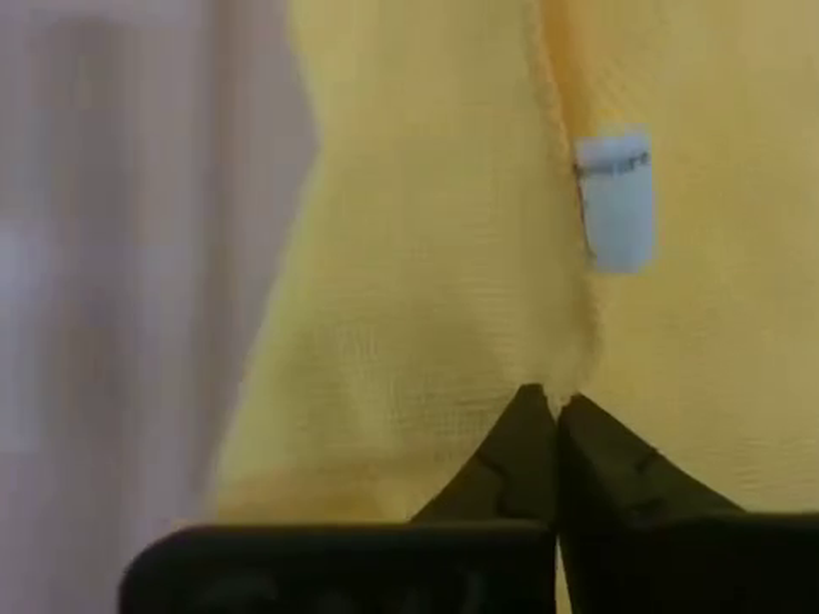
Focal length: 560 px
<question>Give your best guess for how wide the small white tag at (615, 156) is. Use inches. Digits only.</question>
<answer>0.6</answer>
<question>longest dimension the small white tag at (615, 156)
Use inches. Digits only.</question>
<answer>1.2</answer>
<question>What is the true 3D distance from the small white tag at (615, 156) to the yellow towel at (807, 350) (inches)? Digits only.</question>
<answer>2.4</answer>
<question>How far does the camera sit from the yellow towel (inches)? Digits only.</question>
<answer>4.9</answer>
